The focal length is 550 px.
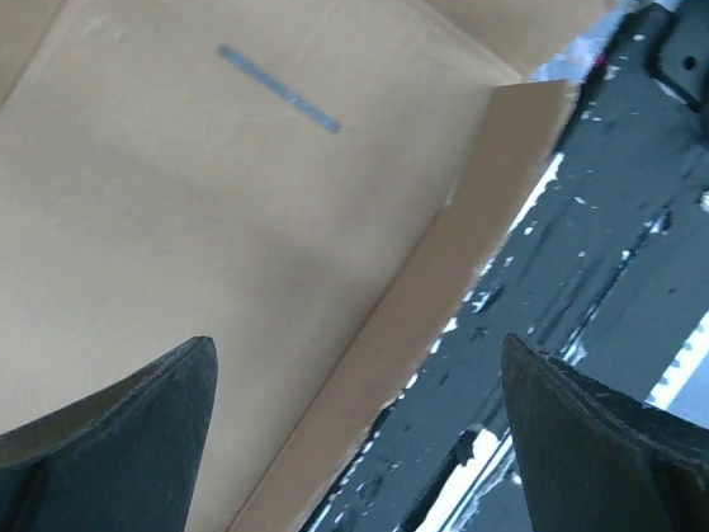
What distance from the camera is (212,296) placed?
252mm

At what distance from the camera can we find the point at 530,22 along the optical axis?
0.736 ft

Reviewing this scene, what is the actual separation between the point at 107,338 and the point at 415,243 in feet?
0.49

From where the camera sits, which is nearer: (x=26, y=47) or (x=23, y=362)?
(x=26, y=47)

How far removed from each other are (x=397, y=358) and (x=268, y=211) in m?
0.09

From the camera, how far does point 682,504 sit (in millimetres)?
64

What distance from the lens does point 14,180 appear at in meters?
0.24

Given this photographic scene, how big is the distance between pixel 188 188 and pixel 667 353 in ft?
0.81

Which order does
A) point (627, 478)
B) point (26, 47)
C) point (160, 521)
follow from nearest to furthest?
1. point (627, 478)
2. point (160, 521)
3. point (26, 47)

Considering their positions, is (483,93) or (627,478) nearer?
(627,478)

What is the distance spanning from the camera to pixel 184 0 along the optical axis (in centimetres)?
22.9

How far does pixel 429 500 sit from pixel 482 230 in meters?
0.15

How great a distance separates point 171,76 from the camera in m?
0.23

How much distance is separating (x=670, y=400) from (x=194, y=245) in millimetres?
251

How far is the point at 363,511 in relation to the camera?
0.28 meters

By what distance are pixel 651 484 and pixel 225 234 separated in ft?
0.68

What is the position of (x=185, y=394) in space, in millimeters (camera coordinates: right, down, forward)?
(-38, 29, 123)

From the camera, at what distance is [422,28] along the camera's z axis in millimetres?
239

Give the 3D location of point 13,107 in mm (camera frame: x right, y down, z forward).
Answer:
(-142, -66, 231)

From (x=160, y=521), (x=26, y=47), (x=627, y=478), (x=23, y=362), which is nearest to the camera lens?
(x=627, y=478)

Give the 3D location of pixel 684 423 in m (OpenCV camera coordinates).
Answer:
(0.053, 0.025, 0.086)

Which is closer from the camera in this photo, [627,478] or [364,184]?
[627,478]

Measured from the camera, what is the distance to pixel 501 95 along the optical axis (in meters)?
0.24
